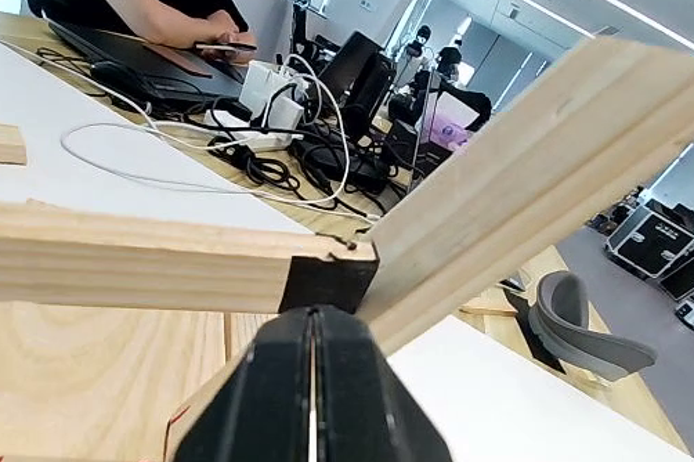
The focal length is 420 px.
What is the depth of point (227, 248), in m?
0.11
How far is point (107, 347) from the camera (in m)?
0.23
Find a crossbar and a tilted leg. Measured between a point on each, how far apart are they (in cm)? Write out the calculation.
Crossbar: at (80, 257), depth ≈ 10.2 cm
Tilted leg: at (535, 170), depth ≈ 9.9 cm
Gap across the image ≈ 11.0 cm
Depth gap = 10.2 - 9.9 = 0.3 cm
Distance = √(gap across the image² + depth gap²) = √(11.0² + 0.3²) = 11.0 cm
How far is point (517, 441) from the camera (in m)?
0.36
